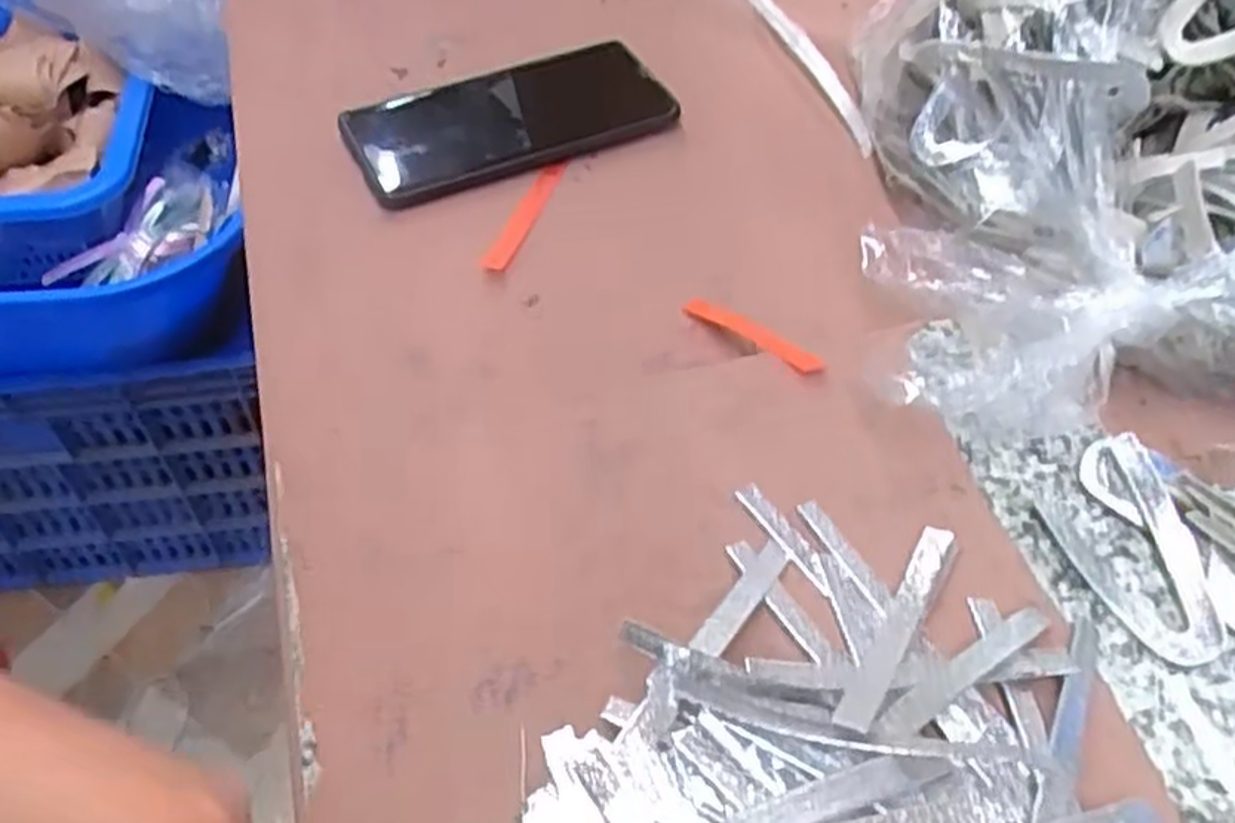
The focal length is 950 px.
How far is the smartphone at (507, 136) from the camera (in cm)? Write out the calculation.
Edges: (356, 166), (662, 84)
Physical size across the view ≈ 16.2 cm
Apparent size = sqrt((662 - 356)^2 + (166 - 84)^2) = 317 px
Depth = focal length * physical size / apparent size = 950 * 16.2 / 317 = 48.5 cm
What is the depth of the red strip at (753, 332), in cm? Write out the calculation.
Edges: (688, 302), (822, 371)
Physical size across the view ≈ 6.1 cm
Apparent size = sqrt((822 - 688)^2 + (371 - 302)^2) = 151 px
Depth = focal length * physical size / apparent size = 950 * 6.1 / 151 = 38.4 cm
